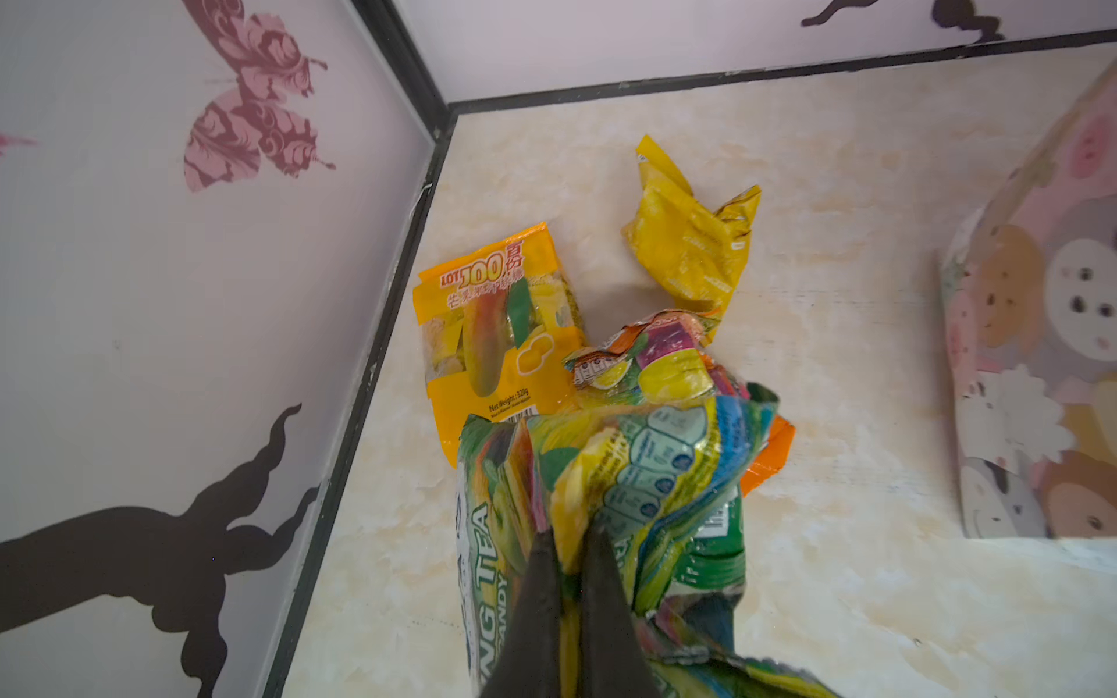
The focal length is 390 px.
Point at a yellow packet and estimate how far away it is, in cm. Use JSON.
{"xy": [688, 243], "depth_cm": 30.0}
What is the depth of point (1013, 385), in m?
0.209
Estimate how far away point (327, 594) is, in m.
0.321
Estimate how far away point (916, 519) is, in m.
0.259
